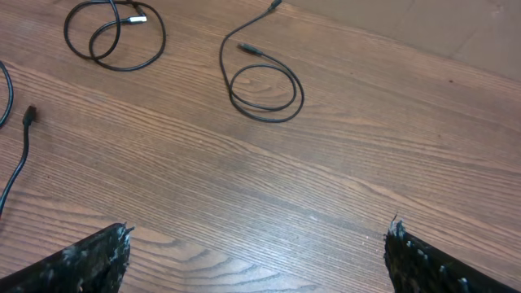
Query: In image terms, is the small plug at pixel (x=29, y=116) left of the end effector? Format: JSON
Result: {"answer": true}
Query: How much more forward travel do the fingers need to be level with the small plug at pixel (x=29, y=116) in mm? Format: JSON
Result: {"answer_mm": 258}
